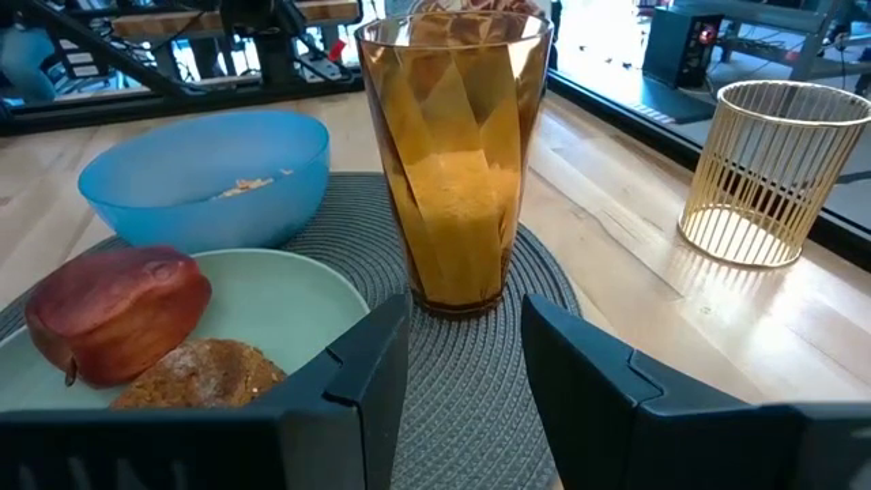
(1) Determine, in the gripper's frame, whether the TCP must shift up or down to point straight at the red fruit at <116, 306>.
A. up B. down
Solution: B
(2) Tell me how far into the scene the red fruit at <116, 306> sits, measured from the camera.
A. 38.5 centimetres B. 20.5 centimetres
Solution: B
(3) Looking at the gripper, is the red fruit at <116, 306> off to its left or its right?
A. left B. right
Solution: A
